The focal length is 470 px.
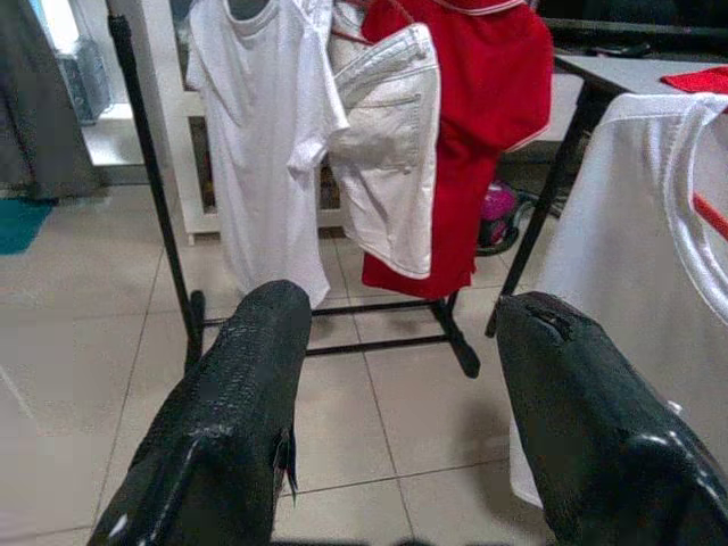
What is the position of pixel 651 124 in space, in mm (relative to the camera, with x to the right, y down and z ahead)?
(194, -99, 310)

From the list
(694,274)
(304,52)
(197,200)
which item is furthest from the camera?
(197,200)

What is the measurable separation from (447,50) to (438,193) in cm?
24.0

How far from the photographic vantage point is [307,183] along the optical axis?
2.468ft

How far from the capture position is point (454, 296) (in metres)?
1.202

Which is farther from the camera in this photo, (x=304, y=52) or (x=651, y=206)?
(x=304, y=52)

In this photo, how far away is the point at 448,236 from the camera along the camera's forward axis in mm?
899

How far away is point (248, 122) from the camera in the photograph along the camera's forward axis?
790mm

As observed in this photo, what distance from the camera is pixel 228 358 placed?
2.58 inches

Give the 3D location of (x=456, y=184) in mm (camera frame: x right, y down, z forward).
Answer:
(165, -157, 838)

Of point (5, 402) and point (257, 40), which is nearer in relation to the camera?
point (257, 40)

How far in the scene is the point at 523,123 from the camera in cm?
73.9

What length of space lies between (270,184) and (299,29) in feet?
0.872

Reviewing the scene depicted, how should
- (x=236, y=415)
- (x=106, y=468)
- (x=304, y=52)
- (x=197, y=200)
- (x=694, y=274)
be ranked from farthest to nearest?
(x=197, y=200) → (x=106, y=468) → (x=304, y=52) → (x=694, y=274) → (x=236, y=415)

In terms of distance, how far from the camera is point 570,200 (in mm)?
383

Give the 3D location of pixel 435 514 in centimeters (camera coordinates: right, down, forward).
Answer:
(12.7, 44.7, 83.7)

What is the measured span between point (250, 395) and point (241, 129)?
81.8 centimetres

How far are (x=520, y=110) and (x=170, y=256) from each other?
0.696 metres

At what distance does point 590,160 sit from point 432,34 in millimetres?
483

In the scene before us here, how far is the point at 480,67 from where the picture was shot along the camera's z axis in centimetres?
73.0

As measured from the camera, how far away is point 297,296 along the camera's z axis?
0.320 ft

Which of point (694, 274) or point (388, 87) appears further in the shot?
point (388, 87)

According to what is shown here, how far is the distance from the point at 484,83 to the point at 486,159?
13.0cm
